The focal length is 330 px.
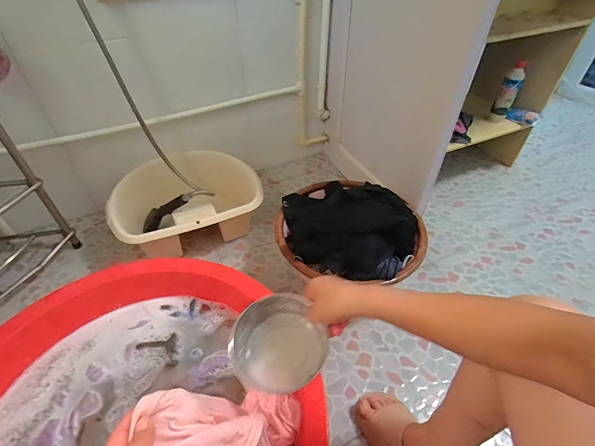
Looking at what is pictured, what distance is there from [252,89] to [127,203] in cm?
54.8

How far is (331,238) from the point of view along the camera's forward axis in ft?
2.532

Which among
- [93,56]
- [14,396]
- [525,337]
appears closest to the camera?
[525,337]

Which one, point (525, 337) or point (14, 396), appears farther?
point (14, 396)

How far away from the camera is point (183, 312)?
2.623ft

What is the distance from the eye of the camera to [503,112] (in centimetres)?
123.5

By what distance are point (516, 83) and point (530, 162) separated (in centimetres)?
43.6

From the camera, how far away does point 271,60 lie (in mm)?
1071

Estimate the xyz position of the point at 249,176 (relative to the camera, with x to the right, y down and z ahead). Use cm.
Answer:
(-16.3, -15.8, 111.1)

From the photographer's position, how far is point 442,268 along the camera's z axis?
101.4 centimetres

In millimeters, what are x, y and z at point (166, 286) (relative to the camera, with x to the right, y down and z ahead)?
(-323, 156, 812)

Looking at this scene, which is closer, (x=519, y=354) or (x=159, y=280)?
(x=519, y=354)

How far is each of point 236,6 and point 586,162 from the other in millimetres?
1598

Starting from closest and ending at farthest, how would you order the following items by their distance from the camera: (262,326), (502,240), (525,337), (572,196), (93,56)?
(525,337)
(262,326)
(93,56)
(502,240)
(572,196)

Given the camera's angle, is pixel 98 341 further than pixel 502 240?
No

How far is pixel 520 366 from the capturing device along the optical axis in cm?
32.0

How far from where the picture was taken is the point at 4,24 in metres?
0.777

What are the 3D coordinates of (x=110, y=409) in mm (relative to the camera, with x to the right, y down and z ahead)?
(-367, 366, 647)

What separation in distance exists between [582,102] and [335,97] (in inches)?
70.66

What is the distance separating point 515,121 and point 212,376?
1.359 metres

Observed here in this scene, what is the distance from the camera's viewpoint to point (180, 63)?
981 mm

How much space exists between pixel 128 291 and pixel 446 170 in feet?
3.987

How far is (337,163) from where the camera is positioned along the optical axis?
133.9cm
